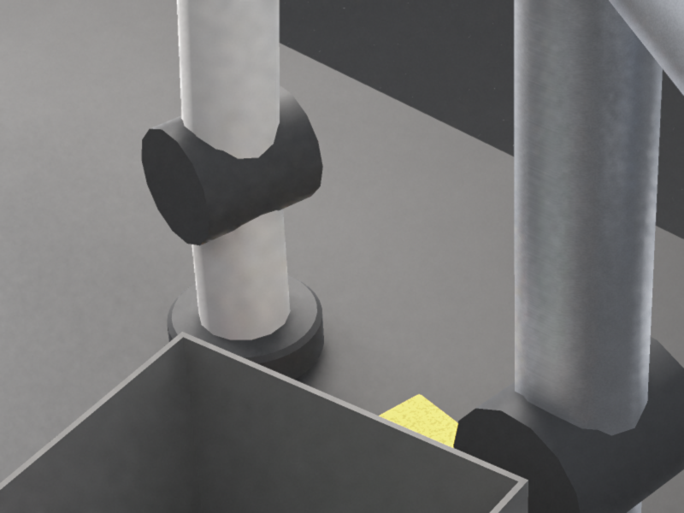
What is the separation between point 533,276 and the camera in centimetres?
129.2

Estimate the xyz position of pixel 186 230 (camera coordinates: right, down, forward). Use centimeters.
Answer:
(-11.5, -1.9, 162.4)

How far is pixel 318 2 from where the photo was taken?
3.674m

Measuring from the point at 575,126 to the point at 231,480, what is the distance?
380 millimetres

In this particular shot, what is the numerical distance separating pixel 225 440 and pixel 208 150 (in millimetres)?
251

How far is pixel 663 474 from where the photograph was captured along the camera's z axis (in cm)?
138.7

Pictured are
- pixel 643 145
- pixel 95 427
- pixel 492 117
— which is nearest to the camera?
pixel 643 145

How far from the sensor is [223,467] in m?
1.445

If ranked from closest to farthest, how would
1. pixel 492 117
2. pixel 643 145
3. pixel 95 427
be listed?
pixel 643 145 < pixel 95 427 < pixel 492 117

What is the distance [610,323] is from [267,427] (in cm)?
24.0

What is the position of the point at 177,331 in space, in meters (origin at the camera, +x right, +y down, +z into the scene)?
(-0.128, 0.058, 1.703)

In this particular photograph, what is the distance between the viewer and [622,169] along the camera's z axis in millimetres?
1233

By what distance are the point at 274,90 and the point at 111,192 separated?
386 mm

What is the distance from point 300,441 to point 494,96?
2.082 meters

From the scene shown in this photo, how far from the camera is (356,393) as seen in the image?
1.687 metres

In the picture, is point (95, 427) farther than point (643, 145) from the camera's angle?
Yes

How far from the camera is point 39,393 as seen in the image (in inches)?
67.06

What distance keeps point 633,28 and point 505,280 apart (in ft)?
2.278

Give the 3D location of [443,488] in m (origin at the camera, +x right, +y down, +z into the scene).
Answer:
(0.061, 0.140, 1.319)

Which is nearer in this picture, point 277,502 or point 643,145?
point 643,145

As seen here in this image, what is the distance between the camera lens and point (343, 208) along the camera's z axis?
74.39 inches

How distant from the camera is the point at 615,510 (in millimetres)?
1361

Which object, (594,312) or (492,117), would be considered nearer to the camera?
(594,312)
